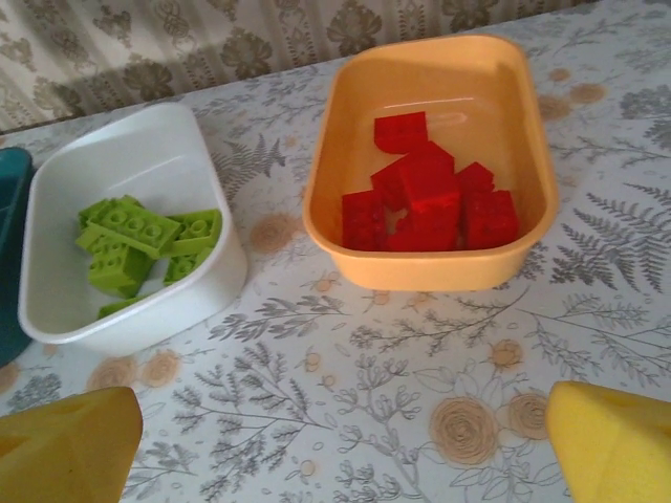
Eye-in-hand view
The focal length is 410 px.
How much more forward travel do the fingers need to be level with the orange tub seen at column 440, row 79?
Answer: 360 millimeters
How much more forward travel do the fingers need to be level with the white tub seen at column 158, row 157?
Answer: 380 millimeters
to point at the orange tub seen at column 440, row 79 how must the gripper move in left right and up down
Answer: Right by 101 millimeters, up by 56 millimeters
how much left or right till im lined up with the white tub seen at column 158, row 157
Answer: Left by 195 millimeters
